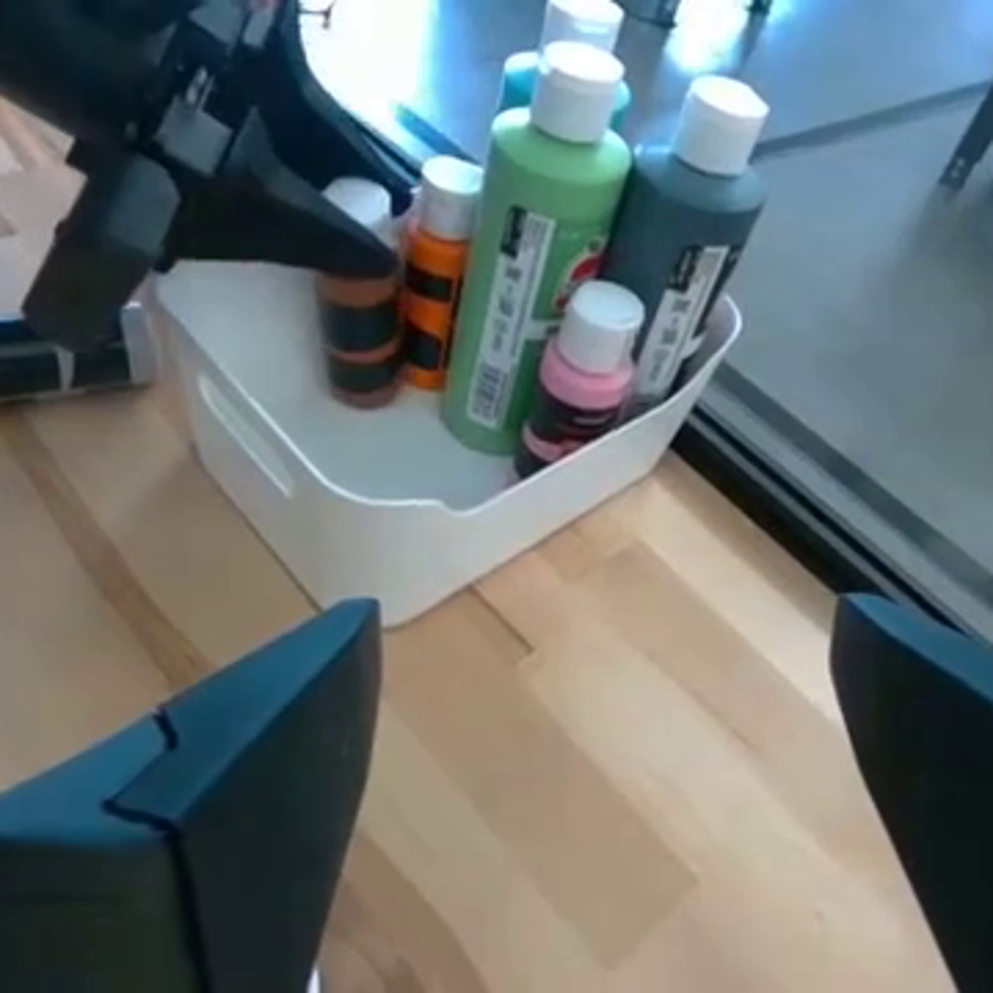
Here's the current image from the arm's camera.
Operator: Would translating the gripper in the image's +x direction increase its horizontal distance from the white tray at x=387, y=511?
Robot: Yep.
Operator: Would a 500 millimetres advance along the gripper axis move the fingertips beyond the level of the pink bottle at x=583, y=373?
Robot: Yep.
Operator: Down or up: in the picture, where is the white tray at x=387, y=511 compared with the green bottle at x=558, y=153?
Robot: Down.
